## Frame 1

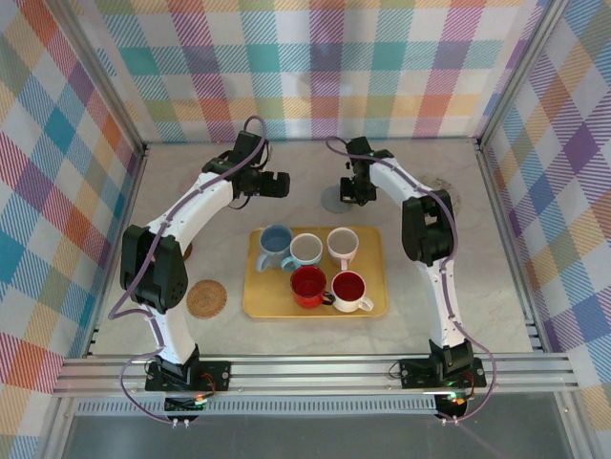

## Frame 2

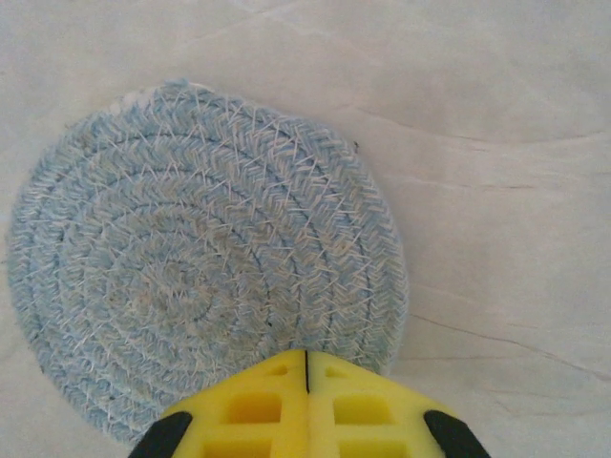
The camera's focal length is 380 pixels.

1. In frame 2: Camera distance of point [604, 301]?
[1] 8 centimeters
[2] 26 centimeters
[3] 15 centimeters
[1] 8 centimeters
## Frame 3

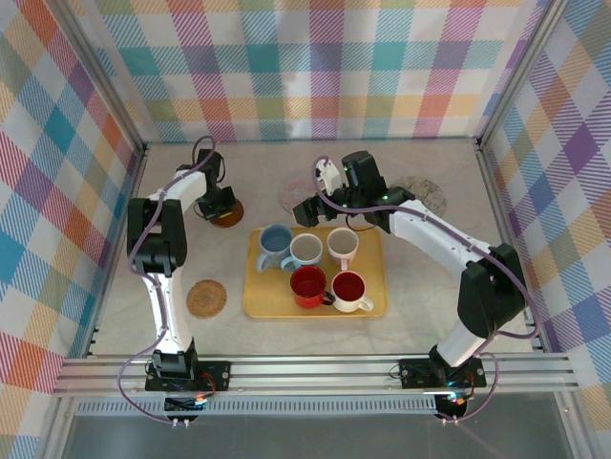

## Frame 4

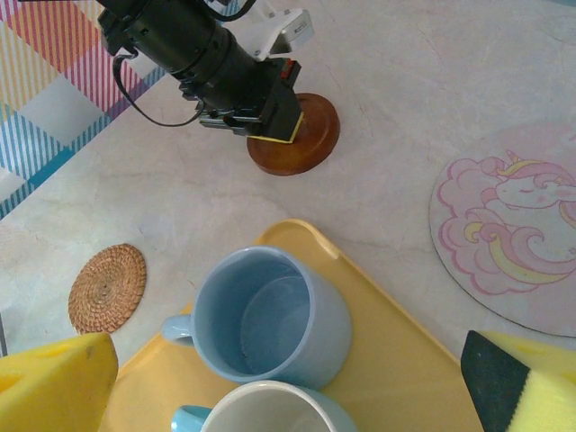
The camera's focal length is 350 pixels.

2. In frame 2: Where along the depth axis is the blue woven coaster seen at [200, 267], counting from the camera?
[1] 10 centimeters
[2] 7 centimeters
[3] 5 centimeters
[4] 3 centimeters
[1] 10 centimeters
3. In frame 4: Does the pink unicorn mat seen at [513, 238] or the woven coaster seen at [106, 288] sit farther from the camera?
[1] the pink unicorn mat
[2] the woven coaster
[2] the woven coaster
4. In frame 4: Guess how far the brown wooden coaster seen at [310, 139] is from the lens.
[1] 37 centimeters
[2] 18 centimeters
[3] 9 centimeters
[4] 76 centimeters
[1] 37 centimeters
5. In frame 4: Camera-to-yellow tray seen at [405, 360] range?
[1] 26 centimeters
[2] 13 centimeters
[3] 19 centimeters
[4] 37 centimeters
[1] 26 centimeters
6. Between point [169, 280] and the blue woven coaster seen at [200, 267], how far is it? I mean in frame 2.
1 centimeter
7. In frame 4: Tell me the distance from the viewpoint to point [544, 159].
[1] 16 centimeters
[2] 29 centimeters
[2] 29 centimeters
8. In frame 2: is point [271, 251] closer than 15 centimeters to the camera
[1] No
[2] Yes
[2] Yes
